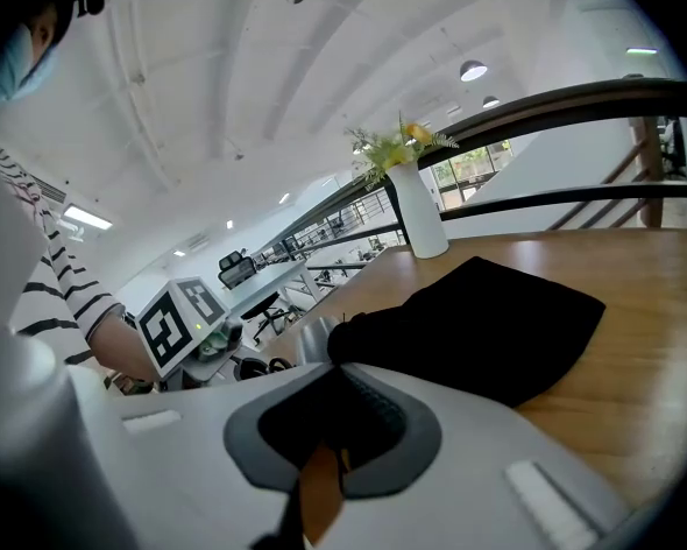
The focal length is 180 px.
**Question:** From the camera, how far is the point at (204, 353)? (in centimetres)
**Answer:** Approx. 12.6 cm.

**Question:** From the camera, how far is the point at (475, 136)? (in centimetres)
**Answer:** Approx. 30.3 cm.

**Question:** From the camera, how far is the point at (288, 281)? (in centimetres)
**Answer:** Approx. 116.2 cm.

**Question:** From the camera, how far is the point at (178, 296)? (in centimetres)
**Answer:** Approx. 11.5 cm.

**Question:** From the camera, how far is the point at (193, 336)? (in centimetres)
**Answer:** Approx. 11.1 cm.

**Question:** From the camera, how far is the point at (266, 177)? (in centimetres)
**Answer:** Approx. 389.1 cm.

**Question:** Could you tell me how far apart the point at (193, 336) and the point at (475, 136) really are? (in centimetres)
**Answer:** Approx. 60.9 cm.

